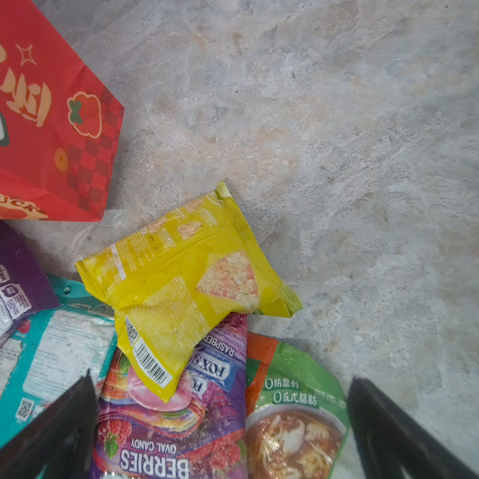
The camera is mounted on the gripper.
A graduated filter darkens the photo progressively toward its top edge. Which of the yellow plastic packet at (189,270) or the teal packet at (61,343) gets darkened more?
A. the yellow plastic packet B. the teal packet
Answer: A
Suppose the yellow plastic packet at (189,270) is moved to where the teal packet at (61,343) now sits. Which way does it go in the image, left or right?
A. left B. right
Answer: A
Measuring the gap starting at the teal packet at (61,343) and ending at the gripper, which direction would the ruler point, from the camera's view, right or left?
A. left B. right
Answer: B
